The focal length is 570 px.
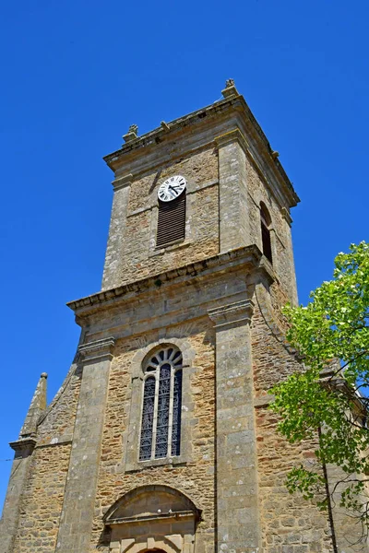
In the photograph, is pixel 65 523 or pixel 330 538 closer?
pixel 330 538

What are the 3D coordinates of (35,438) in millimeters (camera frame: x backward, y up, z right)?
(-13773, -3940, -3625)

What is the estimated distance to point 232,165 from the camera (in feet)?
51.6

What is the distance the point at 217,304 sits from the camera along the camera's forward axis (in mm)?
12992

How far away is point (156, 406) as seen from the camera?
12.6 m

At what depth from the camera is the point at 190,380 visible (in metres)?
12.4

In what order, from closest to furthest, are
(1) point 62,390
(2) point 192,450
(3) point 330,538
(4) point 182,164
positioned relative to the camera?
1. (3) point 330,538
2. (2) point 192,450
3. (1) point 62,390
4. (4) point 182,164

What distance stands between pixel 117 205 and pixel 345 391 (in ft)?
34.1

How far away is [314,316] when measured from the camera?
869cm

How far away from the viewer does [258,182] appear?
17.2 meters

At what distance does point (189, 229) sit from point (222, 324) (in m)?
3.74

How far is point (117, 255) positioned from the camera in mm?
16297

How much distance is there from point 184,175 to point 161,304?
4639 millimetres

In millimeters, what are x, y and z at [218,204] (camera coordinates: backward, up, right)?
(-15297, 1957, 910)

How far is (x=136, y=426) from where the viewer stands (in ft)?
41.0

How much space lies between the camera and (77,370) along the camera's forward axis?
14367 mm

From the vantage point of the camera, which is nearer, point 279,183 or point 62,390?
point 62,390

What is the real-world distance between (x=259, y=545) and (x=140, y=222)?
31.9 ft

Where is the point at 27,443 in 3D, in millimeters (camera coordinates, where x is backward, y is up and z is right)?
(-13594, -4021, -3778)

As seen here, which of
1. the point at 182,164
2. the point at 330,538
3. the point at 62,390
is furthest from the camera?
the point at 182,164

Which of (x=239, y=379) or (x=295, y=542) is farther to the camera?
(x=239, y=379)

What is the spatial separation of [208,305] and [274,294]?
2535 mm

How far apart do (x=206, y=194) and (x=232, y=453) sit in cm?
761
